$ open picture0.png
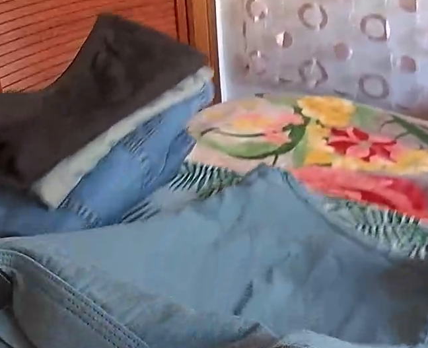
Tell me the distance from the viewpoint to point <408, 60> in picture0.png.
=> ~1.82 m
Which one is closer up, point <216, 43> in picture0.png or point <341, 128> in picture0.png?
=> Point <341, 128> in picture0.png
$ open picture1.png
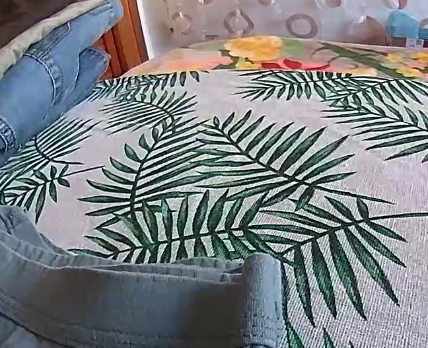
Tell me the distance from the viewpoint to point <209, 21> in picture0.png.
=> ~2.21 m
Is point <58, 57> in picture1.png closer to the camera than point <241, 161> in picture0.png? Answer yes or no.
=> Yes
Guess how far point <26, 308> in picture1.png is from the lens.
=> ~0.17 m
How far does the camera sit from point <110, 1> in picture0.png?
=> ~1.03 m
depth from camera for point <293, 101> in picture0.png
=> ~1.41 m
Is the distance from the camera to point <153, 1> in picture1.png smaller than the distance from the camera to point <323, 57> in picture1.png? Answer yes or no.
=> No
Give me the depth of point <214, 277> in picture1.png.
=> ~0.14 m
